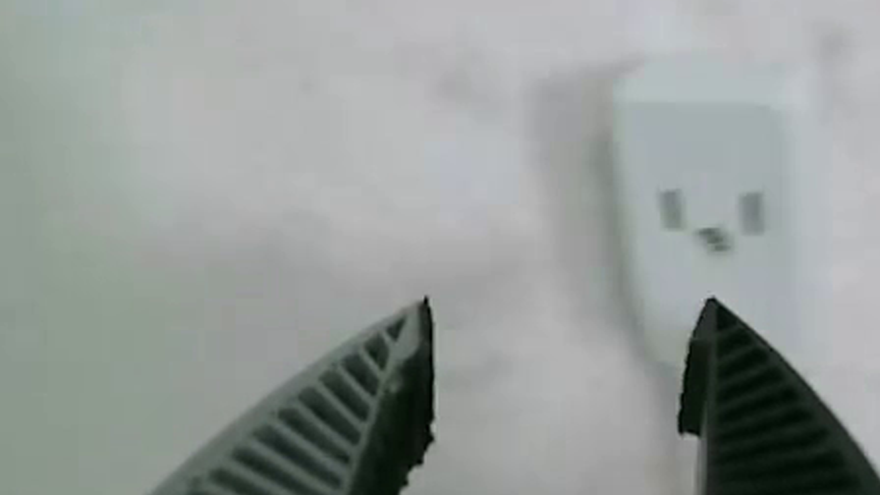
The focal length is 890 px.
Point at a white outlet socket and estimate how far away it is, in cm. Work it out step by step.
Position in the image: (708, 203)
Opposite edges: (616, 227), (793, 209)
Apparent size = √((793 - 616)² + (227 - 209)²) = 178 px
True size ≈ 2.9 cm
Distance from the camera = focal length × true size / apparent size = 890 × 2.9 / 178 = 14.5 cm
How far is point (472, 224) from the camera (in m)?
0.156
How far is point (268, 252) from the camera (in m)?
0.165
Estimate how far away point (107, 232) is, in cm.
17.0
